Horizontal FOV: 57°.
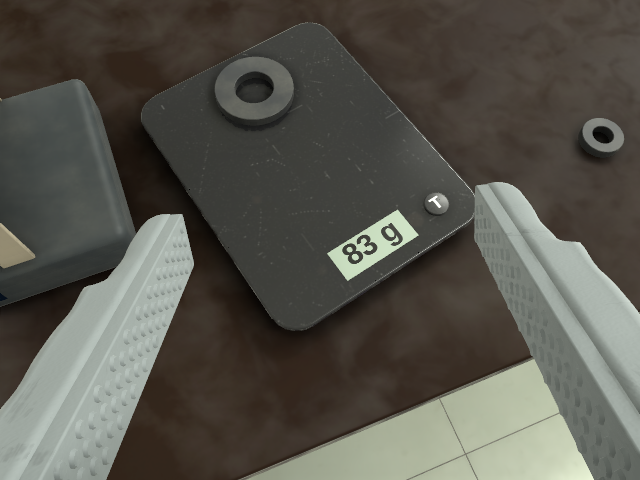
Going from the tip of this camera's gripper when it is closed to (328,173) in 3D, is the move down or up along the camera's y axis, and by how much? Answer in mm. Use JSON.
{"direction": "up", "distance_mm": 44}

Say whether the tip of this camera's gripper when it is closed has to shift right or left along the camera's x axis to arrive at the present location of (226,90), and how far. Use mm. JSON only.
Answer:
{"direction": "left", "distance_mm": 74}

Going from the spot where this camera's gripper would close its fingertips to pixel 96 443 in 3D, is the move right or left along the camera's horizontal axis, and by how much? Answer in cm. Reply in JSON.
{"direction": "left", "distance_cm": 4.1}

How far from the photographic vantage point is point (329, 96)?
457mm

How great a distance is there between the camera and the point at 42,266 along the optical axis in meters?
0.37

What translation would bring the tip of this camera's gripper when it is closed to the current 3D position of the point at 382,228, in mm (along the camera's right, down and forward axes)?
(40, -4, 241)

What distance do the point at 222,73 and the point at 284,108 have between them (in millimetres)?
58

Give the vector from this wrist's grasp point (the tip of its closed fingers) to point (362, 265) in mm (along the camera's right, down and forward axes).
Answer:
(26, 21, 229)

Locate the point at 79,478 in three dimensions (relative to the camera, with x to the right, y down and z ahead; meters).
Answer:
(-0.038, 0.038, 0.094)

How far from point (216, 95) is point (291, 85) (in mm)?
57

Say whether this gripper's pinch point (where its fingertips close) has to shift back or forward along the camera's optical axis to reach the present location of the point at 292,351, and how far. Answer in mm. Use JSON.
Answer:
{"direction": "forward", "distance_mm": 223}

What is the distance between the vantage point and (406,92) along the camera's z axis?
482 millimetres

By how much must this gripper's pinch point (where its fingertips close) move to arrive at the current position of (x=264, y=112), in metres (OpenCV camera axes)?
(-0.044, -0.091, 0.272)

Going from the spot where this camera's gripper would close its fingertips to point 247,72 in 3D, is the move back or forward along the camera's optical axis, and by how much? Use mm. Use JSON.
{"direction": "forward", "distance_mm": 288}

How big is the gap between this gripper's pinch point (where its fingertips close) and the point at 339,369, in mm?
236

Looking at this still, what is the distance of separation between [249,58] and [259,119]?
2.29 inches

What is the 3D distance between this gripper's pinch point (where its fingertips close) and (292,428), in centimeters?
23.7

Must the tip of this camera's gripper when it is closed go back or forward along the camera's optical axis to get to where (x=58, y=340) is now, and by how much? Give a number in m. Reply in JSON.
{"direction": "back", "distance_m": 0.054}

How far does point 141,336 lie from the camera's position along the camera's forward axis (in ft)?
0.42

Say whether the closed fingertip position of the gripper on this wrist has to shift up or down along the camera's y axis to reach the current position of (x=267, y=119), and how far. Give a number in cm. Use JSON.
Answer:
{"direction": "up", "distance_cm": 8.6}
